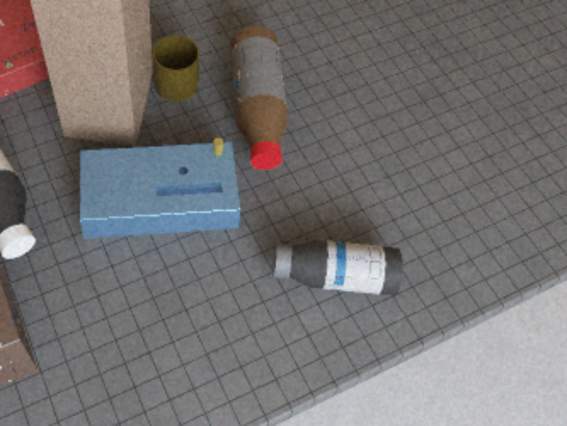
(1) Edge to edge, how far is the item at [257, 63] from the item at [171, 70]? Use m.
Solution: 0.03 m
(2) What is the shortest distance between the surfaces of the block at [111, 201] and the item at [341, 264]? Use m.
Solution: 0.04 m
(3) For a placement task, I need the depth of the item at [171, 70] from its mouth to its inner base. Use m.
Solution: 0.04 m
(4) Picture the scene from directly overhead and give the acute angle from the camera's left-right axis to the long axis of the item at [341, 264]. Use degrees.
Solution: 2 degrees
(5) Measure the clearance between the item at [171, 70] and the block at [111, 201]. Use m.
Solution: 0.08 m
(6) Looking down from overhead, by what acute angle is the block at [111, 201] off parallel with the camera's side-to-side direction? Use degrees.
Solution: 8 degrees
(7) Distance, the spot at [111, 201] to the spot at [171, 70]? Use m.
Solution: 0.15 m
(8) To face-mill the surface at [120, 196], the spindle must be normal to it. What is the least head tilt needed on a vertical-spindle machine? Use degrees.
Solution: 0 degrees
